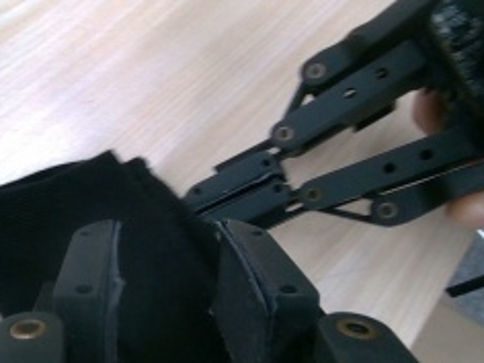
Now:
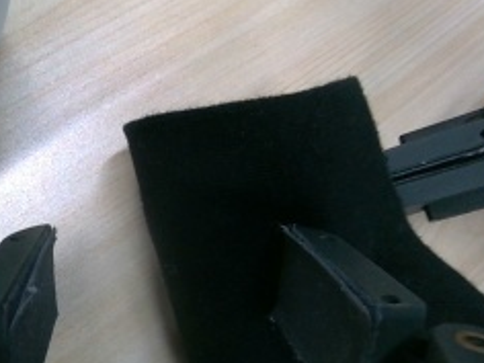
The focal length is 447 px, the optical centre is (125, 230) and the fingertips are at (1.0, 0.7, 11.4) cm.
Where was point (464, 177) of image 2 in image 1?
[257, 201]
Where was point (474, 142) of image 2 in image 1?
[258, 171]
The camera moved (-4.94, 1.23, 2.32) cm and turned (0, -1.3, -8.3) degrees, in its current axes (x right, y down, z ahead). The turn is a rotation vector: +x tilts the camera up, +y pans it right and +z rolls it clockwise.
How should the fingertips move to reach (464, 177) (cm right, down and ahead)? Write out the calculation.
In image 1: (257, 201)
Lens distortion: small
Without the rotation = (257, 201) rotated by (0, 1.3, 8.3) degrees = (271, 221)
Shift in x = 271 - 464 = -193 px
Pixels from centre = 271 - 125 = 146 px
Depth = (focal length * move right - pixels from centre * move ahead) / shift = (447 * (-4.94) - 146 * 2.32) / (-193) = (-2208.18 - 338.72) / (-193) = -2546.9 / (-193) = 13.2 cm
Right of the camera = (x - centre x) * depth / focal length = (464 - 125) * 13.2 / 447 = 10.0 cm
Down from the camera = (y - centre y) * depth / focal length = (177 - 230) * 13.2 / 447 = -1.6 cm
Offset = (right, down, depth) - fingertips = (10.0, -1.6, 13.2) - (1.0, 0.7, 11.4) = (9.0, -2.3, 1.8) cm
If I closed now, would that point be between the fingertips? no
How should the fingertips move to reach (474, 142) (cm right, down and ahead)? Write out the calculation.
In image 1: (258, 171)
Lens distortion: small
Without the rotation = (258, 171) rotated by (0, 1.3, 8.3) degrees = (276, 191)
Shift in x = 276 - 474 = -198 px
Pixels from centre = 276 - 125 = 151 px
Depth = (focal length * move right - pixels from centre * move ahead) / shift = (447 * (-4.94) - 151 * 2.32) / (-198) = (-2208.18 - 350.32) / (-198) = -2558.5 / (-198) = 12.9 cm
Right of the camera = (x - centre x) * depth / focal length = (474 - 125) * 12.9 / 447 = 10.1 cm
Down from the camera = (y - centre y) * depth / focal length = (142 - 230) * 12.9 / 447 = -2.5 cm
Offset = (right, down, depth) - fingertips = (10.1, -2.5, 12.9) - (1.0, 0.7, 11.4) = (9.1, -3.2, 1.5) cm
If I closed now, would that point be between the fingertips? no
